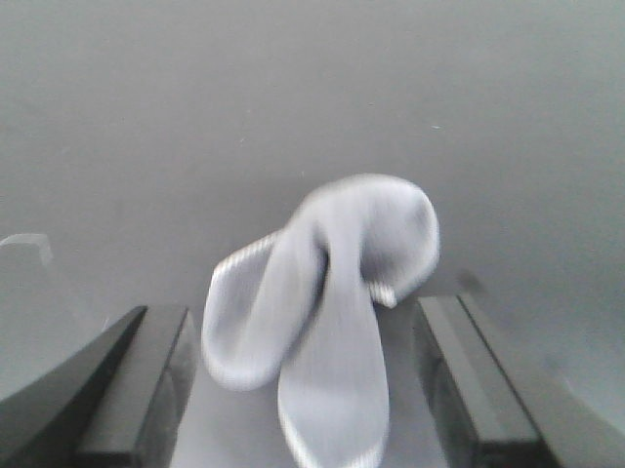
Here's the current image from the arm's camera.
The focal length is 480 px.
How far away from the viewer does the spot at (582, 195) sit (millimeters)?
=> The z-distance from the camera to the spot at (582, 195) is 324 mm.
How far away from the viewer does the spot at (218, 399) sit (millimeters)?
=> The z-distance from the camera to the spot at (218, 399) is 268 mm.
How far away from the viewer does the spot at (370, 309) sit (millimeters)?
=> The z-distance from the camera to the spot at (370, 309) is 256 mm.
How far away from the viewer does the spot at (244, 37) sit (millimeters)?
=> The z-distance from the camera to the spot at (244, 37) is 357 mm.
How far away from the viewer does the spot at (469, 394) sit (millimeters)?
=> The z-distance from the camera to the spot at (469, 394) is 81 mm.
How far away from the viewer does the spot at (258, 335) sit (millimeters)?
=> The z-distance from the camera to the spot at (258, 335) is 253 mm.
